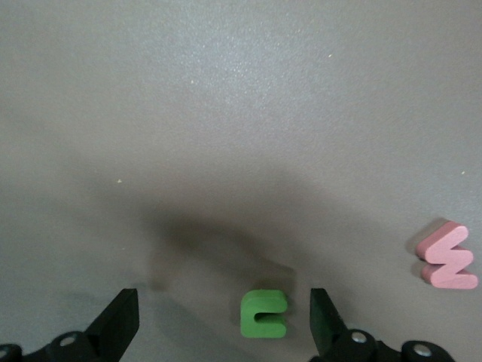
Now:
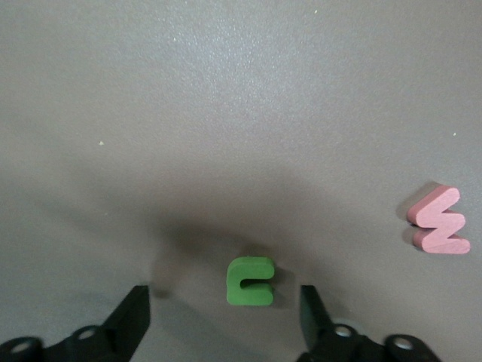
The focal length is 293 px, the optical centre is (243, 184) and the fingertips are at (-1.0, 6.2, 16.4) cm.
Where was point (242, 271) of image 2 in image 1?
[256, 305]
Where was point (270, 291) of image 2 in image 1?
[283, 323]
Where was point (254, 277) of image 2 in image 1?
[267, 311]
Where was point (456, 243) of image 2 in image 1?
[464, 279]
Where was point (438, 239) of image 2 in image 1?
[447, 274]
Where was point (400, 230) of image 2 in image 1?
[409, 263]
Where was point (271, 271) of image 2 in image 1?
[284, 304]
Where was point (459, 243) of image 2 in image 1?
[467, 279]
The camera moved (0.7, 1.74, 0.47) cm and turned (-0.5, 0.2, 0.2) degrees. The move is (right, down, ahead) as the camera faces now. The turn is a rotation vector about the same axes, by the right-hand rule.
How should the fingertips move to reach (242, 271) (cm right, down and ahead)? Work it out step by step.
Same point in image 1: (256, 305)
Lens distortion: small
With the camera's turn undone = (256, 305) rotated by (0.5, -0.2, -0.2) degrees = (255, 302)
Shift in y = 302 - 271 = 31 px
Pixels from centre = 302 - 184 = 118 px
Depth = (focal length * move down - pixels from centre * move ahead) / shift = (293 * 1.74 - 118 * 0.47) / 31 = (509.82 - 55.46) / 31 = 454.36 / 31 = 14.7 cm
Right of the camera = (x - centre x) * depth / focal length = (242 - 243) * 14.7 / 293 = -0.1 cm
Down from the camera = (y - centre y) * depth / focal length = (271 - 184) * 14.7 / 293 = 4.4 cm
From the fingertips = (right, down, depth) - fingertips = (-0.1, 4.4, 14.7) - (-1.0, 6.2, 16.4) = (0.9, -1.8, -1.7) cm
Between the fingers? no
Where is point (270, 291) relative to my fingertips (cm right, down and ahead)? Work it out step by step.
Same point in image 1: (283, 323)
Lens distortion: small
With the camera's turn undone = (283, 323) rotated by (0.5, -0.2, -0.2) degrees = (282, 320)
Shift in y = 320 - 291 = 29 px
Pixels from centre = 320 - 184 = 136 px
Depth = (focal length * move down - pixels from centre * move ahead) / shift = (293 * 1.74 - 136 * 0.47) / 29 = (509.82 - 63.92) / 29 = 445.9 / 29 = 15.4 cm
Right of the camera = (x - centre x) * depth / focal length = (270 - 243) * 15.4 / 293 = 1.4 cm
Down from the camera = (y - centre y) * depth / focal length = (291 - 184) * 15.4 / 293 = 5.6 cm
From the fingertips = (right, down, depth) - fingertips = (1.4, 5.6, 15.4) - (-1.0, 6.2, 16.4) = (2.4, -0.6, -1.0) cm
Between the fingers? maybe
